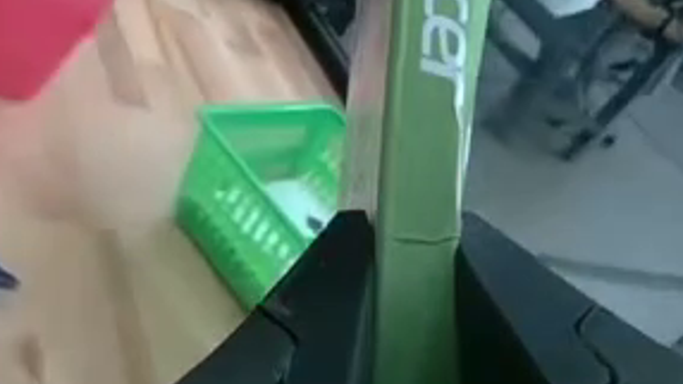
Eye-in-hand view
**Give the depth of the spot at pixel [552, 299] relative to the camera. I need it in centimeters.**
That's 7.8 cm.

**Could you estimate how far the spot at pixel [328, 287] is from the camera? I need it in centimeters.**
I'd say 8.1 cm.

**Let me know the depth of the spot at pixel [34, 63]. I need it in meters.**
0.361 m or so.

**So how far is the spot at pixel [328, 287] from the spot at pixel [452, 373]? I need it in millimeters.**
That's roughly 20 mm.

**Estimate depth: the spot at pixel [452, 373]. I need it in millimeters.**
Maybe 90 mm.

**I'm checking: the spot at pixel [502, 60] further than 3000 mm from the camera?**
yes

